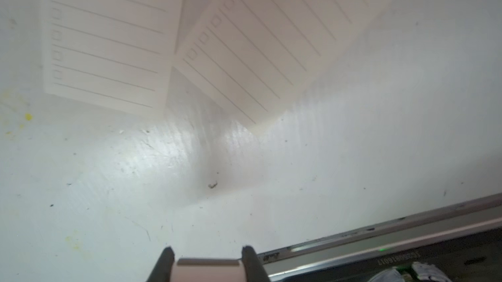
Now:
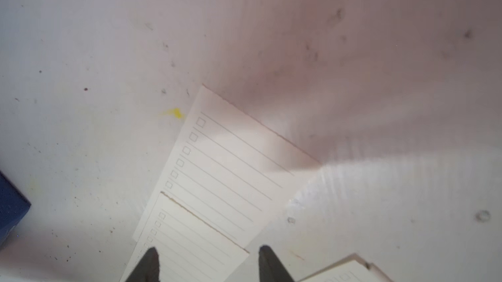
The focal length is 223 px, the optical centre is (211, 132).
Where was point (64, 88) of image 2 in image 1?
out of view
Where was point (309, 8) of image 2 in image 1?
out of view
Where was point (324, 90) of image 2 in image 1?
out of view
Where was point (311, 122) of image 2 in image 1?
out of view
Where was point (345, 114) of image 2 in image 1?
out of view
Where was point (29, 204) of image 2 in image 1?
out of view
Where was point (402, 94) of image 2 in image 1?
out of view
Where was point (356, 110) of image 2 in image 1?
out of view
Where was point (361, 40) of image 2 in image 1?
out of view
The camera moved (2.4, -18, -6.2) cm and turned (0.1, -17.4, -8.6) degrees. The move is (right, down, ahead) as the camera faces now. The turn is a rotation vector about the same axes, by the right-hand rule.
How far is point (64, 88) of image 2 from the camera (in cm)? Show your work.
Match in image 1: out of view, so can't triangulate
Depth by eye ≈ 14.6 cm
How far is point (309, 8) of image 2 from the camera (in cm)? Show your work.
Match in image 1: out of view, so can't triangulate
Depth by eye ≈ 8.8 cm
